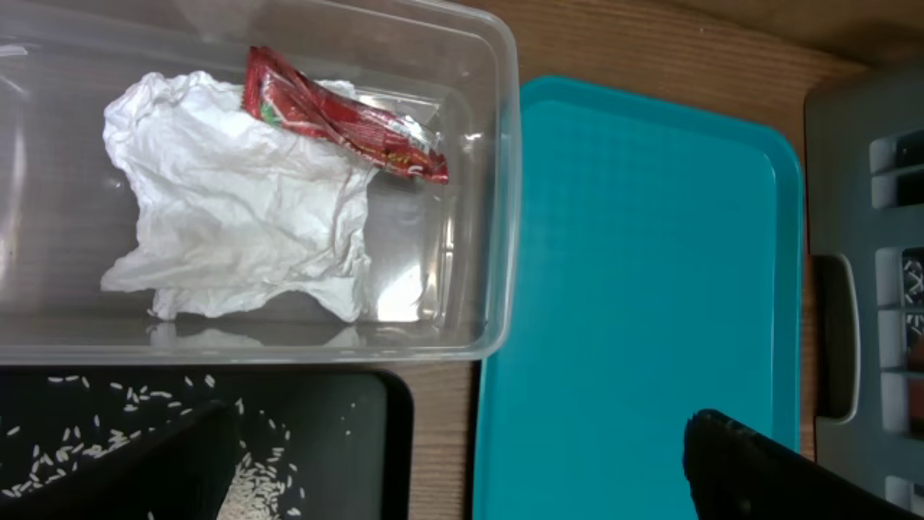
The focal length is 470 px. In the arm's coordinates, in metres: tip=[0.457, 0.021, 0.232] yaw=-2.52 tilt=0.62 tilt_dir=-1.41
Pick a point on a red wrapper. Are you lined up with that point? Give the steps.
Red wrapper: pixel (286, 100)
Spot straight below the gripper: (364, 347)
Gap right in the image ≈ -0.049 m
Gap up in the image ≈ 0.146 m
Image right, in the arm's axes = (cos(yaw), sin(yaw)) = (cos(-2.52), sin(-2.52)) = (-0.813, -0.582)
Image up, in the arm's axes = (-sin(yaw), cos(yaw)) = (0.582, -0.813)
Move = gap right · image right + gap up · image up = -0.049 · (-0.813, -0.582) + 0.146 · (0.582, -0.813) = (0.125, -0.090) m
Target = tip + move = (0.457, 0.021) + (0.125, -0.090) = (0.582, -0.069) m
Length of the move = √(0.125² + (-0.090)²) = 0.154 m
Lined up (within 0.02 m)? 0.154 ≥ 0.02, so no
